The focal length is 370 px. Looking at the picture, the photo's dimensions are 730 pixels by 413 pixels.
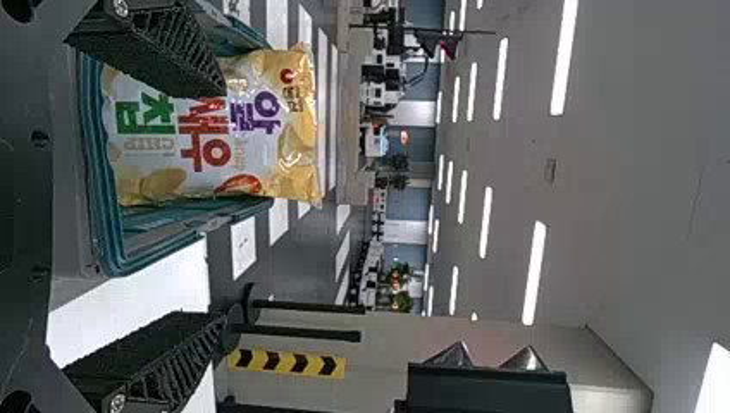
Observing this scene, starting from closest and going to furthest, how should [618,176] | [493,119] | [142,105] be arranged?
[142,105]
[618,176]
[493,119]

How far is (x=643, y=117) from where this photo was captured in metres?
2.504

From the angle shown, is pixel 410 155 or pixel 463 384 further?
pixel 410 155

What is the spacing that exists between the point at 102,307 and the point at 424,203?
456.12 inches

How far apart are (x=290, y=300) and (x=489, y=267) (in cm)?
348.4

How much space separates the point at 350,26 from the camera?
6.079 metres

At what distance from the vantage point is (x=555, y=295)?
144.06 inches

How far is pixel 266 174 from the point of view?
0.416 m

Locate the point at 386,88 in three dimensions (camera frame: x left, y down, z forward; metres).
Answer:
(-0.538, -2.938, 9.418)

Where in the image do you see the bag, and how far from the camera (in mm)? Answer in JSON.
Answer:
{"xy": [259, 155], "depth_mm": 407}

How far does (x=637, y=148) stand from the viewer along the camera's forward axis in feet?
8.327

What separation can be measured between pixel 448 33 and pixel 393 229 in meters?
7.115

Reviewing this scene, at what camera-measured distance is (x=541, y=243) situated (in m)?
4.044

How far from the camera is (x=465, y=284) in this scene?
7.816 m

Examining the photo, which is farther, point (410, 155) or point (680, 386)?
point (410, 155)

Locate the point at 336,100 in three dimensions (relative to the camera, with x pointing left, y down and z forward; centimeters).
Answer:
(47.5, -173.5, 620.9)

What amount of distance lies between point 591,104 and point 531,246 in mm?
1813

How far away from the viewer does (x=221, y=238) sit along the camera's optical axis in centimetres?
233.7
